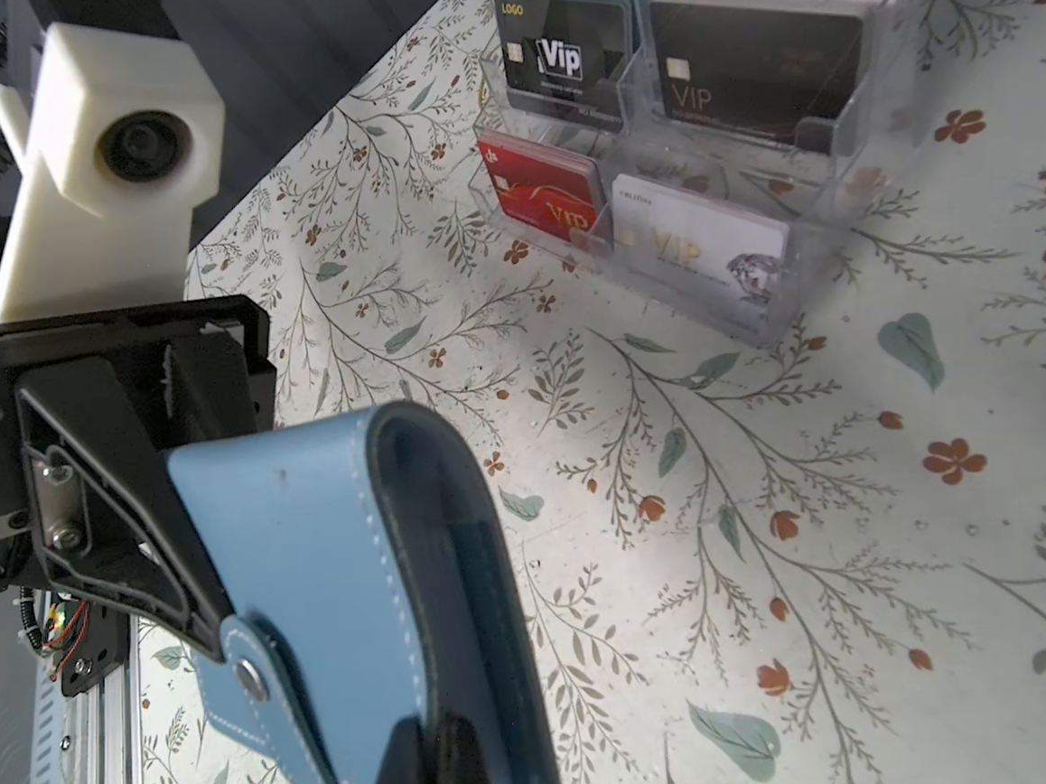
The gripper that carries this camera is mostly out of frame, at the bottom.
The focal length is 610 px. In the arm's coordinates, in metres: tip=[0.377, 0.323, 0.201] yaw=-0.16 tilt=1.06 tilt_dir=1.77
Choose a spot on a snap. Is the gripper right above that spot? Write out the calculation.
Snap: pixel (248, 675)
Going straight down, the gripper lands at: (686, 750)
Gap right in the picture ≈ -0.052 m
Gap up in the picture ≈ 0.015 m
Picture right, in the arm's axes = (cos(yaw), sin(yaw)) = (cos(-0.16), sin(-0.16)) = (0.987, -0.159)
Picture up, in the arm's axes = (-sin(yaw), cos(yaw)) = (0.159, 0.987)
Move = gap right · picture right + gap up · picture up = -0.052 · (0.987, -0.159) + 0.015 · (0.159, 0.987) = (-0.049, 0.023) m
New position = tip + move = (0.377, 0.323) + (-0.049, 0.023) = (0.328, 0.346) m
Distance to move = √((-0.049)² + 0.023²) = 0.054 m
Lined up (within 0.02 m)? 0.054 ≥ 0.02, so no
